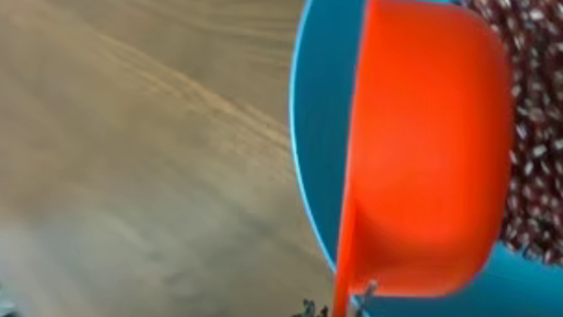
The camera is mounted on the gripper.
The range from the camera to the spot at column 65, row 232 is sixty-eight centimetres.
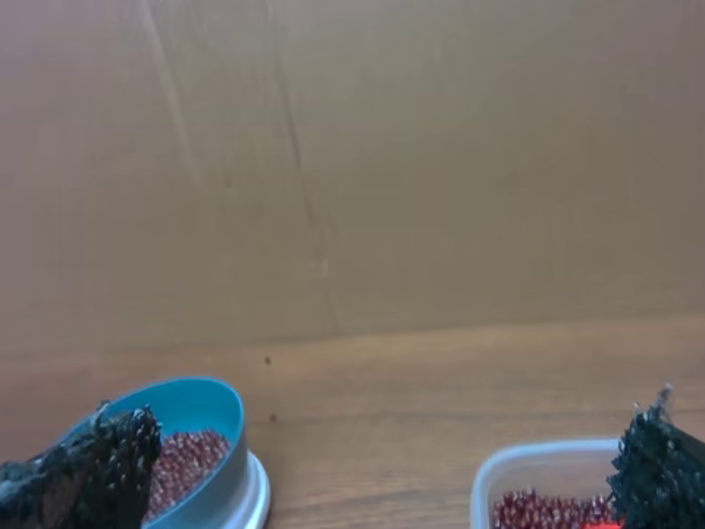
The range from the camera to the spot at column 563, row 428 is forty-four centimetres.
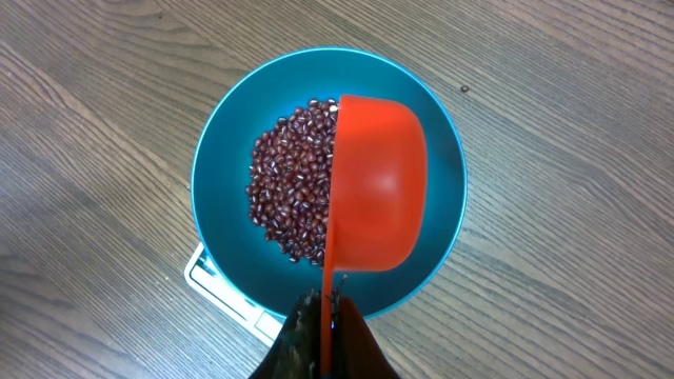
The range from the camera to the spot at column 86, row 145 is thirty-four centimetres.
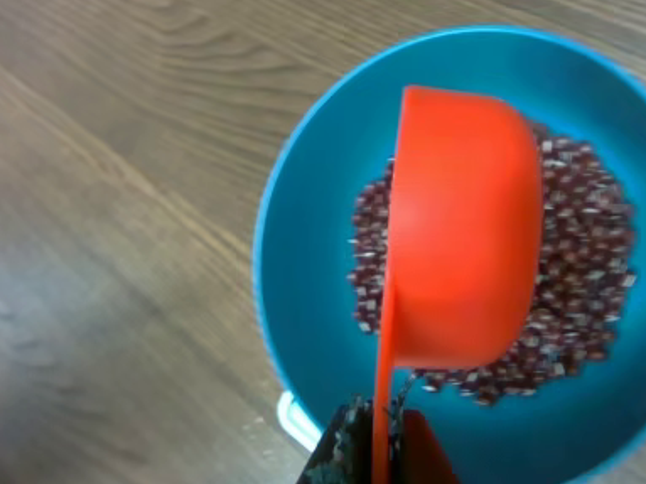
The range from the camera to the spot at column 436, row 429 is twenty-three centimetres.
